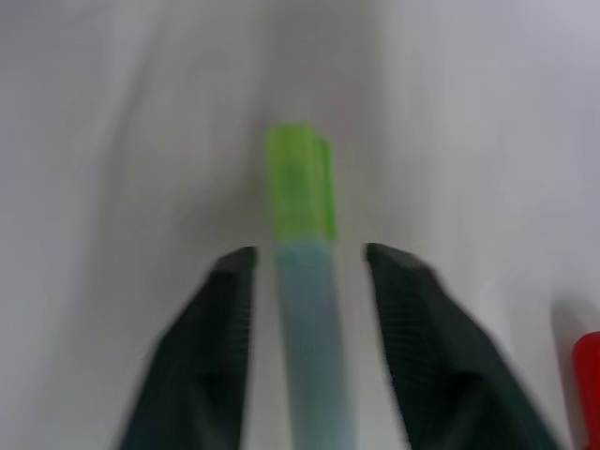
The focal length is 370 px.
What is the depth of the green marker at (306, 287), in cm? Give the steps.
Actual span: about 1.5 cm
Edge pixels: (279, 290), (333, 285)
Span in pixels = sqrt((333 - 279)^2 + (290 - 285)^2) = 54 px
Depth = focal length * actual span / span in pixels = 370 * 1.5 / 54 = 10.3 cm
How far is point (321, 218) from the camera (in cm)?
10.4
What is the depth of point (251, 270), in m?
0.084
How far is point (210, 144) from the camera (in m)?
0.132
